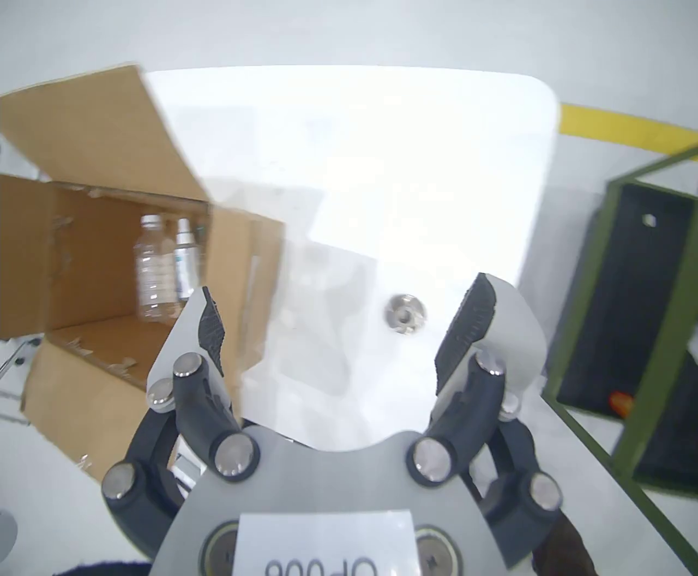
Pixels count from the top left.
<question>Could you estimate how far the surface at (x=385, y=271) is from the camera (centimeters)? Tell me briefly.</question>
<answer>The camera is separated from the surface at (x=385, y=271) by 37.6 centimeters.</answer>
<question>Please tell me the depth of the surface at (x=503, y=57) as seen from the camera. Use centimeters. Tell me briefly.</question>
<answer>Relative to the camera, the surface at (x=503, y=57) sits at a depth of 80.3 centimeters.</answer>
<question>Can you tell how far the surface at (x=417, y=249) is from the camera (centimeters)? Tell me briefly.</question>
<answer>The camera is separated from the surface at (x=417, y=249) by 36.0 centimeters.</answer>
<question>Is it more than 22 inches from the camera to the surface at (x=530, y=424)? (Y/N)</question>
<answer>Y</answer>
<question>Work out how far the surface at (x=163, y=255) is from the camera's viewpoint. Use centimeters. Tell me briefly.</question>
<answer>The camera is separated from the surface at (x=163, y=255) by 44.3 centimeters.</answer>
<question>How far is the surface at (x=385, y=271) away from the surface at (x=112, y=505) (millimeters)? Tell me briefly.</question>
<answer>From the surface at (x=385, y=271) to the surface at (x=112, y=505) it is 347 millimeters.</answer>
